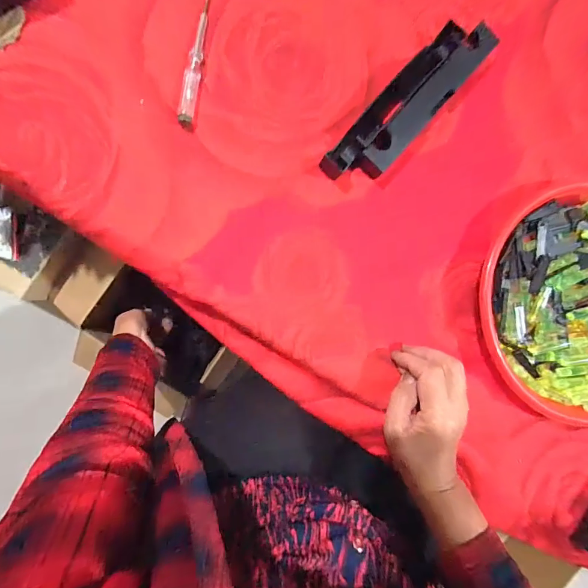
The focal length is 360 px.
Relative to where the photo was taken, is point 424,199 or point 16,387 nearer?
point 424,199

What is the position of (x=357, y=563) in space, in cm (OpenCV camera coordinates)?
(5.5, 23.3, 30.9)

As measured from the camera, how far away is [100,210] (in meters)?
0.342

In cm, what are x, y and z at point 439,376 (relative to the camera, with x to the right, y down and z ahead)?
(13.3, 7.5, 32.7)

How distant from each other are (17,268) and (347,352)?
0.589 m

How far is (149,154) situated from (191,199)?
0.189 feet

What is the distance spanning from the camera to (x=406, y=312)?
1.229ft

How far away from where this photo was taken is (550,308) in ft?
1.251

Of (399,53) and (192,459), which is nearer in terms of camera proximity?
(192,459)

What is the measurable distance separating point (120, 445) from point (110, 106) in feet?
1.046

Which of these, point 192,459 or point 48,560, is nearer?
point 48,560

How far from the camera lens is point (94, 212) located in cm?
34.2

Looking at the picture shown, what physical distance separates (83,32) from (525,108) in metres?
0.468

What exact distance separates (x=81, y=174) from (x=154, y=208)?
7.3 centimetres

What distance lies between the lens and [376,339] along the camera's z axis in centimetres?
36.9

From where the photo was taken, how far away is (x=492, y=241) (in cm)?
36.2

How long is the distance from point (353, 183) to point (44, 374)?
3.942 feet

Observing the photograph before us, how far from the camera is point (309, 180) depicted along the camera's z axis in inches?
14.37

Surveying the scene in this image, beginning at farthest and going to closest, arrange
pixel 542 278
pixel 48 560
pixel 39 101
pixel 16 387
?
pixel 16 387 → pixel 542 278 → pixel 39 101 → pixel 48 560

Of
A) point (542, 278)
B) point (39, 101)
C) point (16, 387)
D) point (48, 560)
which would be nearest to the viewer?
point (48, 560)

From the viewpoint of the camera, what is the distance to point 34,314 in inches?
43.56

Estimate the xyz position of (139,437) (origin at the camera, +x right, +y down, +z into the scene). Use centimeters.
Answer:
(-15.4, 14.4, 35.7)

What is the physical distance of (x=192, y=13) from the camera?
1.163 ft
